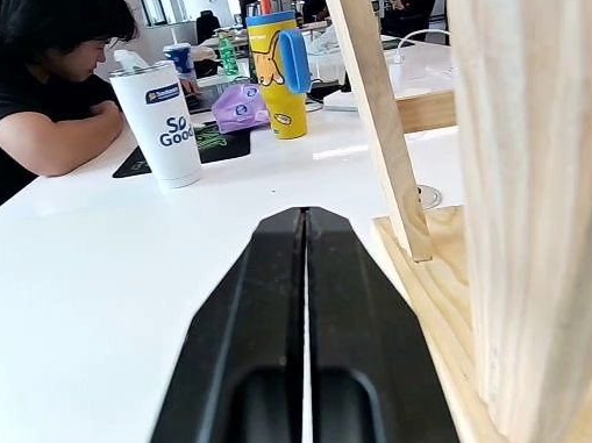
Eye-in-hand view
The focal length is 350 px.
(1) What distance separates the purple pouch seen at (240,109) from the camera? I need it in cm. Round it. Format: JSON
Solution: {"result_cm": 71}
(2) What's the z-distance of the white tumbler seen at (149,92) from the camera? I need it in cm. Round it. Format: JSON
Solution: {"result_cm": 46}
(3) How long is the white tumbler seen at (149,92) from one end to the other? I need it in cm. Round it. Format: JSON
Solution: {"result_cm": 17}
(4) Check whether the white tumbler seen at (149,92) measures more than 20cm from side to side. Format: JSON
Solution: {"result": false}
